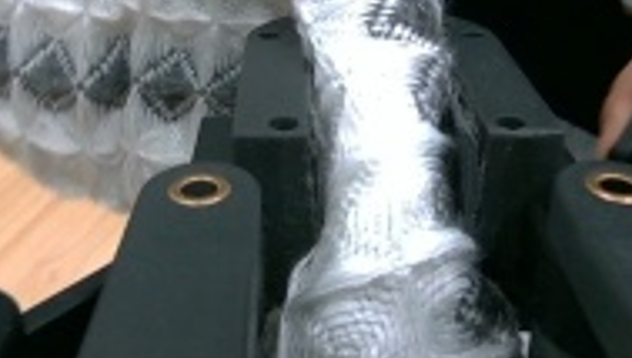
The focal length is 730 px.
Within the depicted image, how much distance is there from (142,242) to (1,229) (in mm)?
412

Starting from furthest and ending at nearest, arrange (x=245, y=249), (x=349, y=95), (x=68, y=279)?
1. (x=68, y=279)
2. (x=349, y=95)
3. (x=245, y=249)

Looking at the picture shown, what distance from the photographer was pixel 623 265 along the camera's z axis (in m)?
0.066

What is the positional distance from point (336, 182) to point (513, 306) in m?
0.025

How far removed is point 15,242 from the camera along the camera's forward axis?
434 millimetres

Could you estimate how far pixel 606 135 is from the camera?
254 millimetres

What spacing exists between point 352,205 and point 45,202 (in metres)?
0.410

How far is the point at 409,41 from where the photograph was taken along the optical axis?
3.64 inches

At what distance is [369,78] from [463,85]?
0.038ft

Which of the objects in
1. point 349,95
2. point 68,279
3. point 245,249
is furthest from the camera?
point 68,279

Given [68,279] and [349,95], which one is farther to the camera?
[68,279]

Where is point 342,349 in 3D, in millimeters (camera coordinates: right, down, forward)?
(3, 18, 80)

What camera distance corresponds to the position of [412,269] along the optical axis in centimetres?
8.1

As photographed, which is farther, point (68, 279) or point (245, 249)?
point (68, 279)

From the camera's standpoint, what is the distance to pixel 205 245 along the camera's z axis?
0.067 m

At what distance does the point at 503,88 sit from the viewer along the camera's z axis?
0.089m

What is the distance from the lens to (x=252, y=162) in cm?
8.1

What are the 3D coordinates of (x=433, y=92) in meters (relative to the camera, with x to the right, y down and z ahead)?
(0.015, -0.011, 0.091)

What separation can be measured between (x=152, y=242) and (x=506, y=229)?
4.1 cm

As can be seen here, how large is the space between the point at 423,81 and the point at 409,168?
1.2cm

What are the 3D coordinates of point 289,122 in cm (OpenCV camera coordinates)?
(-0.3, -0.7, 8.3)

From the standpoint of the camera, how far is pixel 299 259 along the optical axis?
0.085 metres

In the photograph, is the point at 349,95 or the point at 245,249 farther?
the point at 349,95
